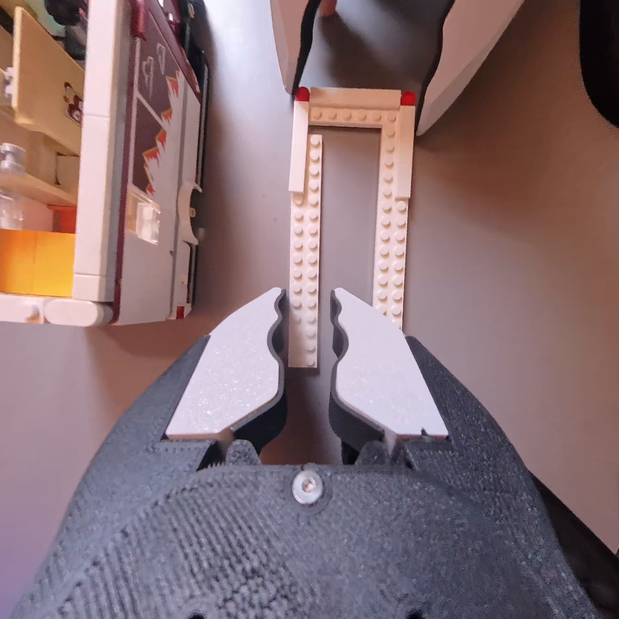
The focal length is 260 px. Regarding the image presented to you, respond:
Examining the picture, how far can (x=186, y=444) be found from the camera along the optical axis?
0.199 ft

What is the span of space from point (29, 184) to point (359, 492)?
0.146 m

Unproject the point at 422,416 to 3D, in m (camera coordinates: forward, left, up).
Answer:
(0.067, -0.029, -0.028)

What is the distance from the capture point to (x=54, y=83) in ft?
0.303

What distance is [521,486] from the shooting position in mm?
54

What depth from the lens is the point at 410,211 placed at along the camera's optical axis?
0.484 feet

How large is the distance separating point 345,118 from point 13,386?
237 millimetres

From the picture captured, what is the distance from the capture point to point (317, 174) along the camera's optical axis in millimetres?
145

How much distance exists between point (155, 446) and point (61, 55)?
0.139m

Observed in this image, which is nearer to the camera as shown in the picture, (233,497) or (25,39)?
(233,497)

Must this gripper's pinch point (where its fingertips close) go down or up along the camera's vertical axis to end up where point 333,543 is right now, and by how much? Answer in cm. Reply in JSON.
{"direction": "down", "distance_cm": 4.8}

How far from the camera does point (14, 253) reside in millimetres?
98

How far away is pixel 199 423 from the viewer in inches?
2.56

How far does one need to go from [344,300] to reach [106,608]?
0.101 m

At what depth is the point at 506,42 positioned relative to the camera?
14.6 centimetres

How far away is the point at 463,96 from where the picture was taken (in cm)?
14.6

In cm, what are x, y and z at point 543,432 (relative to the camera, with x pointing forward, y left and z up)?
(14.9, -13.4, -7.1)

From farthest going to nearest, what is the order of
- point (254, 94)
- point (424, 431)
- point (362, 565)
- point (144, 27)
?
point (254, 94)
point (144, 27)
point (424, 431)
point (362, 565)

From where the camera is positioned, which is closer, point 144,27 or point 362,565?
point 362,565

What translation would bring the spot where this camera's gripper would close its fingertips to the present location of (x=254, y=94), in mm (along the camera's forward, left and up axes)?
(2, 30, 112)

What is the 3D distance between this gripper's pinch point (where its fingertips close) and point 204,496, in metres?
0.107

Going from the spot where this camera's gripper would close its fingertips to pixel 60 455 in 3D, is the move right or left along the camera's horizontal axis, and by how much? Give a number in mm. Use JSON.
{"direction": "left", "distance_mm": 141}

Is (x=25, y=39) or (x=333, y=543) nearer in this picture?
(x=333, y=543)

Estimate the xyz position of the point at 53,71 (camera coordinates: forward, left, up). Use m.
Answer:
(0.092, 0.091, 0.084)

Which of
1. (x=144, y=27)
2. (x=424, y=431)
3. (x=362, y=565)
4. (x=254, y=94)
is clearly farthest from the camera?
(x=254, y=94)

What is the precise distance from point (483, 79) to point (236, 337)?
0.194 metres

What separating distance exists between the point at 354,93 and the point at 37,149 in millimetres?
152
